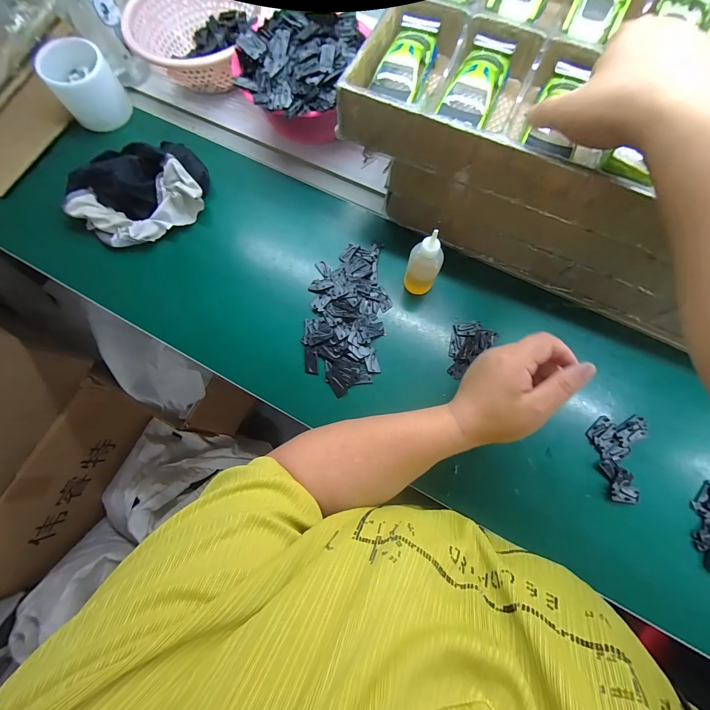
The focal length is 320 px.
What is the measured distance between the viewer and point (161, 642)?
139 mm

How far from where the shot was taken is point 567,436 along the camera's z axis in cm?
36.8

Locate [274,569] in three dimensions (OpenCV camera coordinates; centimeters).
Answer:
(-5.0, 13.4, 19.8)

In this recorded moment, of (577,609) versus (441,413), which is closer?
(577,609)

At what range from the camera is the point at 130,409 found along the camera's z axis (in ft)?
2.991

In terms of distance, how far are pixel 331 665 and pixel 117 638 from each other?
0.099 metres

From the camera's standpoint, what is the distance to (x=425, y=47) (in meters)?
0.332

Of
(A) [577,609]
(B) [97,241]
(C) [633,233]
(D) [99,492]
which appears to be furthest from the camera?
(D) [99,492]

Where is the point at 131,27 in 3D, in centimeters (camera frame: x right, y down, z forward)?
(-31.3, -45.8, 44.3)

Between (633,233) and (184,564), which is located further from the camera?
(633,233)

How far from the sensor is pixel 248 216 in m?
0.463

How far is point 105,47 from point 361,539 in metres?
0.727

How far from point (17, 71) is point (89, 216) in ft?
1.046

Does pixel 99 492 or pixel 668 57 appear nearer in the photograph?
pixel 668 57

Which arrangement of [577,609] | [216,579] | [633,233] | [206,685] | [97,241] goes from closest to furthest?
[206,685] < [216,579] < [577,609] < [633,233] < [97,241]

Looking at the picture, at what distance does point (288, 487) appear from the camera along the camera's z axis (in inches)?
10.89

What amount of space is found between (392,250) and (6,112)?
2.199ft

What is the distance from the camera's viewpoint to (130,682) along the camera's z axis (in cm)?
12.8

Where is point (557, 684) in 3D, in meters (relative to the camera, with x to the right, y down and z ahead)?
(0.103, 0.169, 0.162)

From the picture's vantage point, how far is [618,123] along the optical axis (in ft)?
0.727

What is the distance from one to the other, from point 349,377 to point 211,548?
22.8 cm

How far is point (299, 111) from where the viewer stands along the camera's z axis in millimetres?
386

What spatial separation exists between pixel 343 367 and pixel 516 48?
1.262 ft
